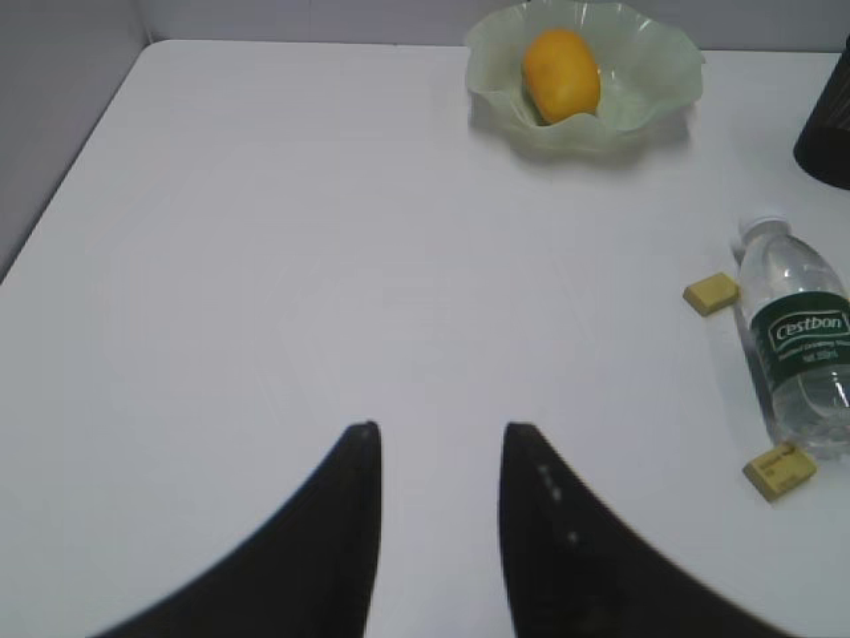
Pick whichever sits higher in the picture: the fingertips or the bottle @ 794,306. the bottle @ 794,306
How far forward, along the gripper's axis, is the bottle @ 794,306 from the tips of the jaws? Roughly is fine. 26 centimetres
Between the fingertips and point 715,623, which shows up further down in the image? point 715,623
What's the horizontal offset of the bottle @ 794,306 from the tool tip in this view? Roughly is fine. right by 21 centimetres
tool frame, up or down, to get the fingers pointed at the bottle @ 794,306 down
